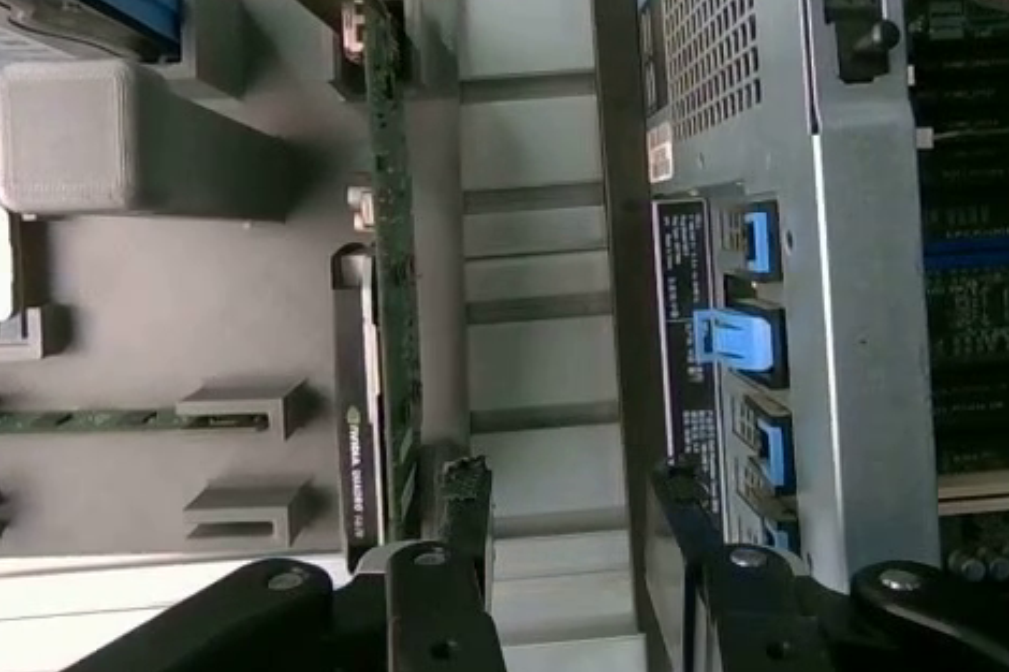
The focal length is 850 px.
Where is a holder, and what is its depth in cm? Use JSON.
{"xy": [247, 153], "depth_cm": 25.3}
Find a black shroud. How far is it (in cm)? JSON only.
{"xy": [355, 406], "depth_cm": 22.7}
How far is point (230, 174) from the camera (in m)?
0.234
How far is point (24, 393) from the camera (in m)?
0.298
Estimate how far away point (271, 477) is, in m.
0.300
